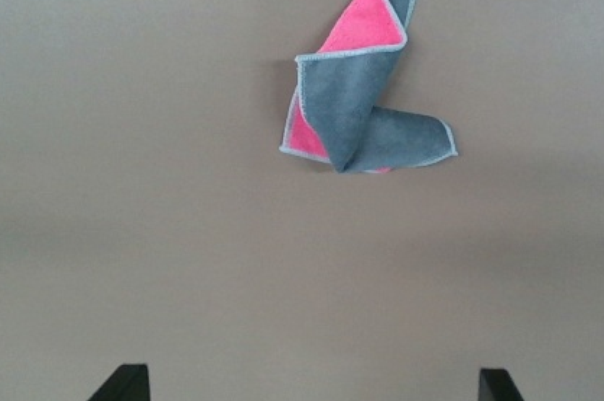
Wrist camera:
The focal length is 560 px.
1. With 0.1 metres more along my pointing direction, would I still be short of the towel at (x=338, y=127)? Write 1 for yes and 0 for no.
1
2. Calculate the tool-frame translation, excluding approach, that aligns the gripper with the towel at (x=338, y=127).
left: 0.002 metres, up: 0.064 metres
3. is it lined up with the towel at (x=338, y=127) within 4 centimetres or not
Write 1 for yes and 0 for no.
0
